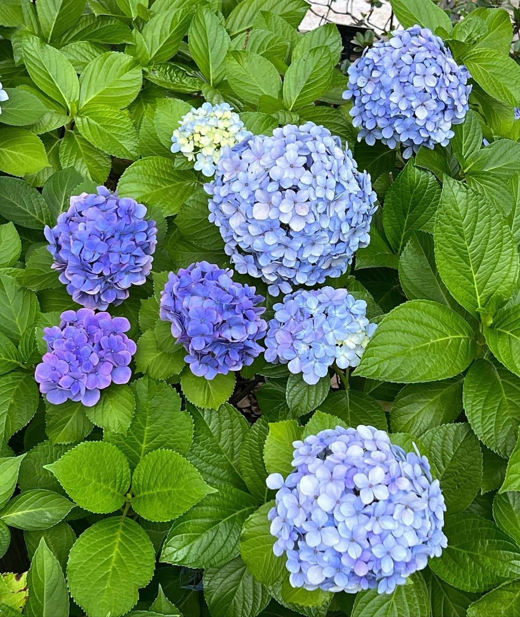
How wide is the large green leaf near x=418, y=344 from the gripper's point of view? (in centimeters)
Approximately 7.8 cm.
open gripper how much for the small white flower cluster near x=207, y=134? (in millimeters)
Probably around 73 mm.
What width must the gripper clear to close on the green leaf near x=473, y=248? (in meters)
About 0.079 m, judging by the image.
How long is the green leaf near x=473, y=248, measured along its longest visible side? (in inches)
I'd put the green leaf near x=473, y=248 at 5.4 in.
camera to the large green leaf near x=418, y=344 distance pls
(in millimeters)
Close to 921 mm.
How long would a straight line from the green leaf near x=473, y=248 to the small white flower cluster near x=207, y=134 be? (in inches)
My estimate is 12.3 in.
